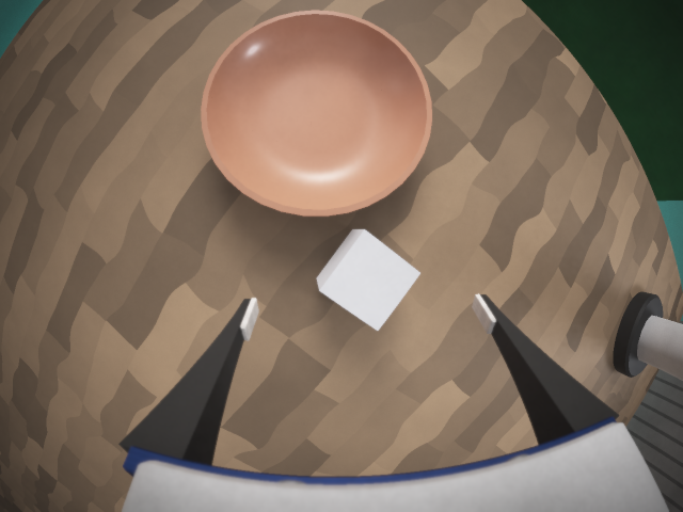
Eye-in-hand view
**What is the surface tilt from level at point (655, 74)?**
90°

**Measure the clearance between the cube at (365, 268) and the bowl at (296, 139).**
9 mm

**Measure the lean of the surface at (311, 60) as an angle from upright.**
77°

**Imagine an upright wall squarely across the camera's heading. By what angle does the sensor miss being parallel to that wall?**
81°

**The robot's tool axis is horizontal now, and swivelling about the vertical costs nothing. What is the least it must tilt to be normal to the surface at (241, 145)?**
53°

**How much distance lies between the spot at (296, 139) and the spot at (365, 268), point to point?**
76 mm

